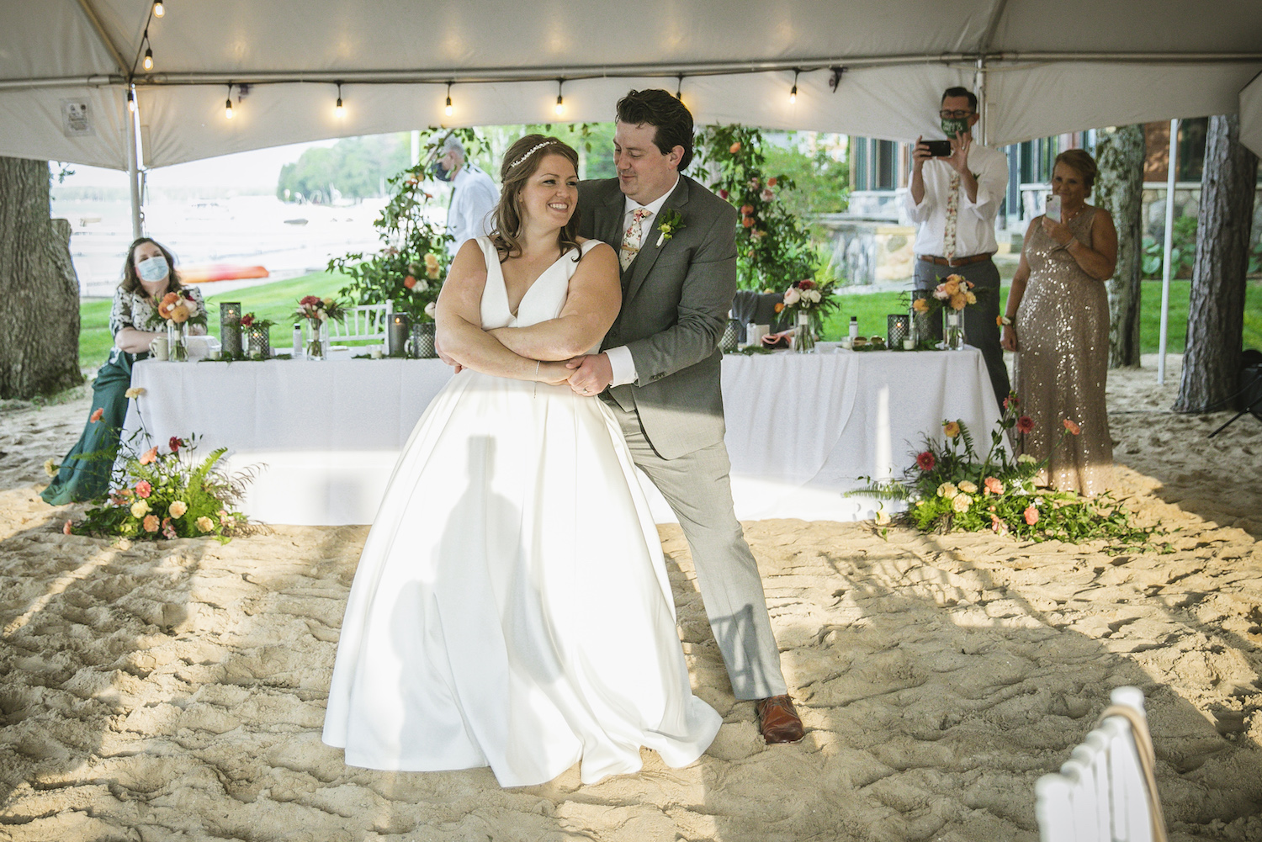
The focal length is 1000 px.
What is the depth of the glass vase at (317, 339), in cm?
529.3
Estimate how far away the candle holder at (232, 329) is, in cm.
526.2
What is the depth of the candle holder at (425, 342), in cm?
518.0
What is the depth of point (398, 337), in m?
5.27
